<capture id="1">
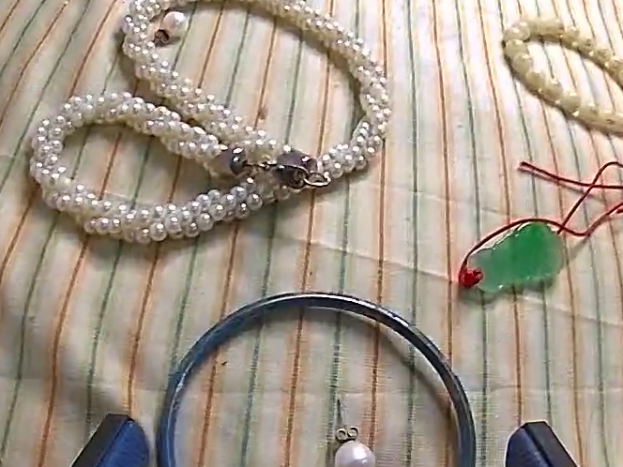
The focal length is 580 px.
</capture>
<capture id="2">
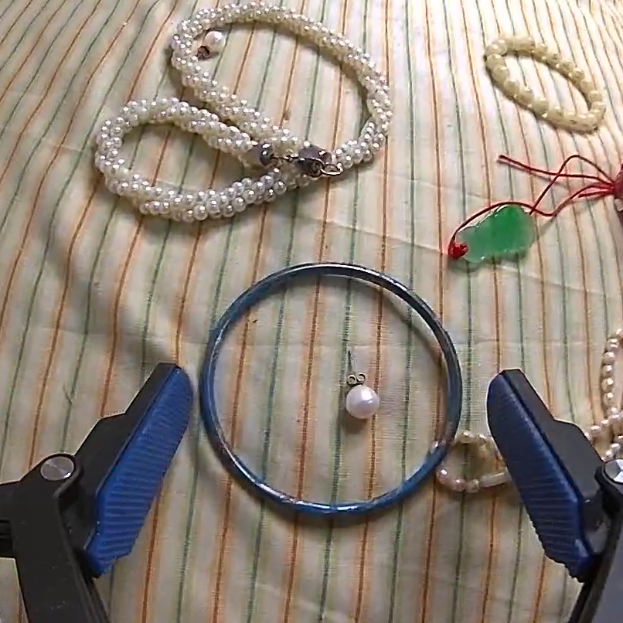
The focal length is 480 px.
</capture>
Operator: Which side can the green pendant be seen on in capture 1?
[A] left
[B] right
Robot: B
